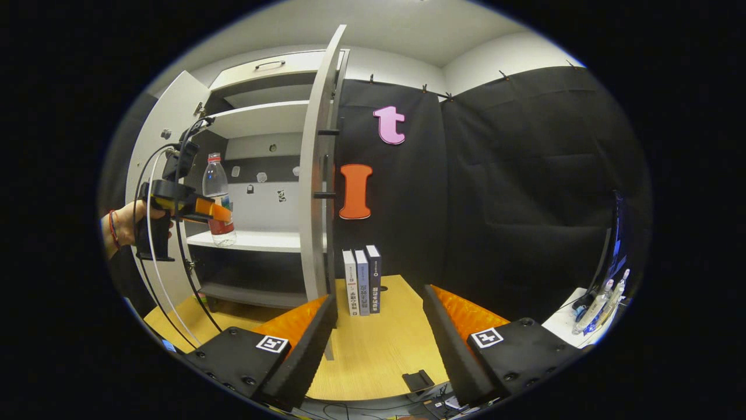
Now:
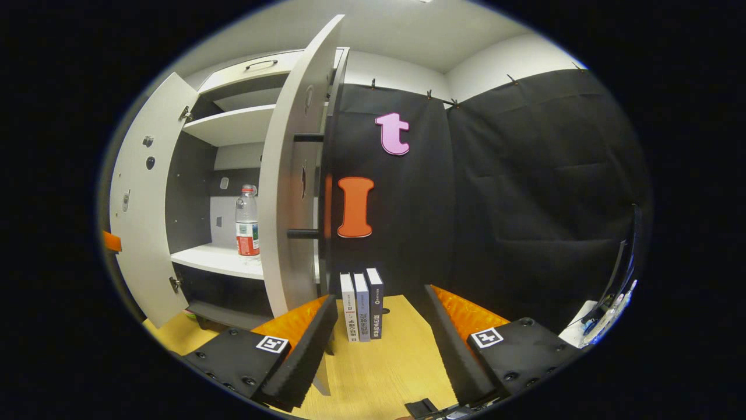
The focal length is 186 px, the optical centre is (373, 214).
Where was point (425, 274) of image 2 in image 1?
[420, 252]
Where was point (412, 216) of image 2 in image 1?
[408, 201]
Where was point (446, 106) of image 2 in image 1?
[441, 99]
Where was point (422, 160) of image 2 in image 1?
[417, 149]
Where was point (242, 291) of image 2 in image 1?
[256, 269]
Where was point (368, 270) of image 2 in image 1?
[368, 247]
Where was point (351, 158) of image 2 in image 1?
[351, 147]
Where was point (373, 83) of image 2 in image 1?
[371, 78]
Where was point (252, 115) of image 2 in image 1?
[264, 110]
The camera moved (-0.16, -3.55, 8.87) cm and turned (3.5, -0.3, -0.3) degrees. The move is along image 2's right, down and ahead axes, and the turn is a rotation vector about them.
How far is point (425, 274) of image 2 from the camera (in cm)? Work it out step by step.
Same point in image 1: (420, 252)
Lens distortion: too large to triangulate
Depth by eye ≈ 100.9 cm
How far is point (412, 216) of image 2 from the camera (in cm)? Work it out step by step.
Same point in image 1: (408, 201)
Lens distortion: small
With the camera's turn undone = (408, 201) rotated by (-3.5, 0.3, 0.3) degrees = (409, 213)
Parallax in x = 409 - 412 = -3 px, too small to triangulate
Depth by eye ≈ 98.7 cm
